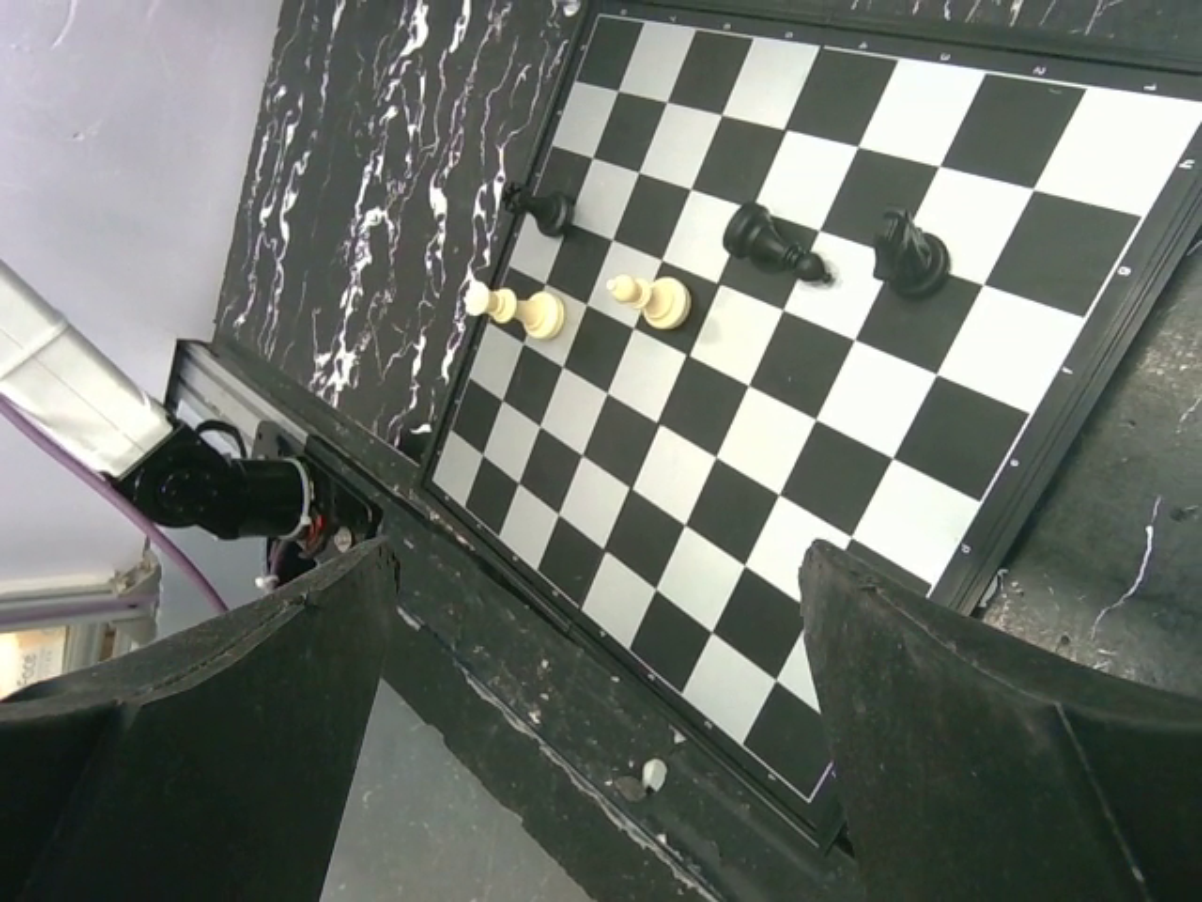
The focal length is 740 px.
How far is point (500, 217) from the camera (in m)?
0.47
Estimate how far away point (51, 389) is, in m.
0.44
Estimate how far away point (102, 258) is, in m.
0.70
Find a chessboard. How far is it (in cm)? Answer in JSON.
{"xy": [652, 474], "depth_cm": 35.9}
